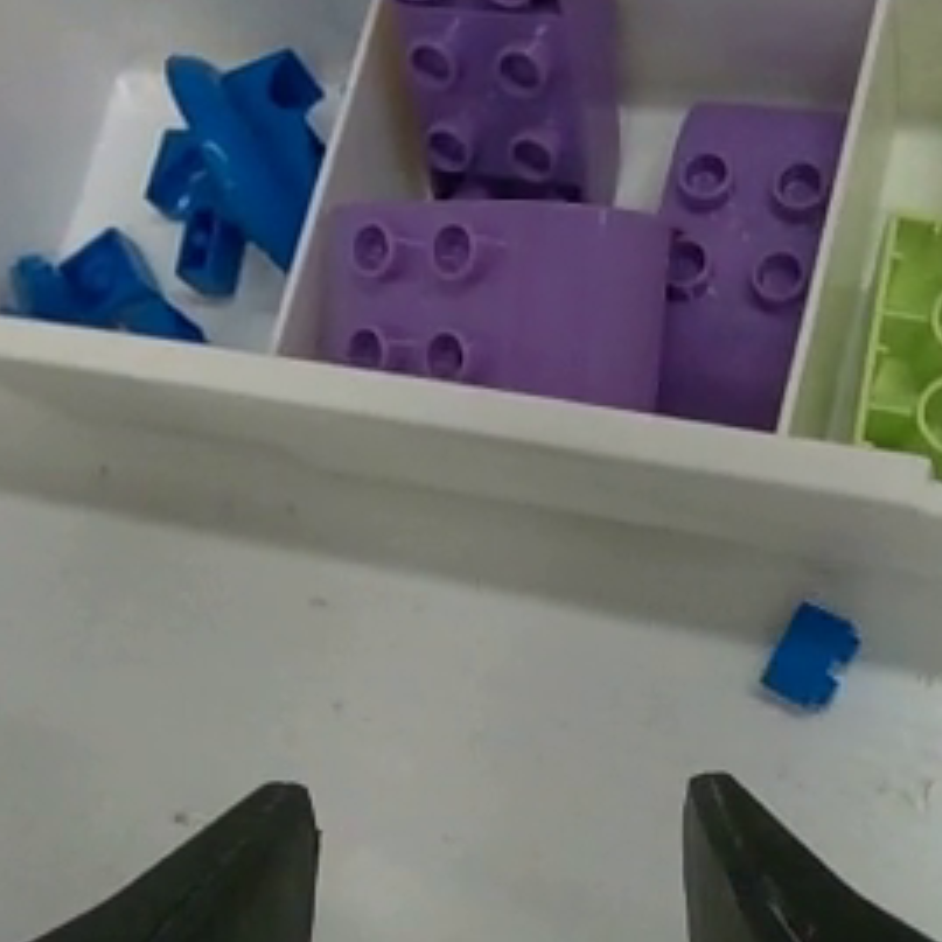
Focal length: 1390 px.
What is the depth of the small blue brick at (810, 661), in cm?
22.9
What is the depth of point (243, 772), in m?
0.261
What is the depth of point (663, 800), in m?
0.239
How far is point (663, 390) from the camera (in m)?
0.229
